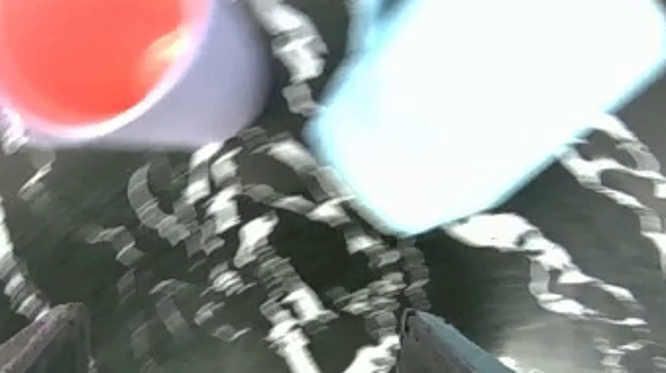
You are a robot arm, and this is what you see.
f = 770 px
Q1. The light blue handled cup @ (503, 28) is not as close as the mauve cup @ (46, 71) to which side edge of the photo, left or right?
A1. Left

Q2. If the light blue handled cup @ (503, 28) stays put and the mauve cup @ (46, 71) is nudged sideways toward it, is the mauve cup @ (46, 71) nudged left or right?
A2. Right

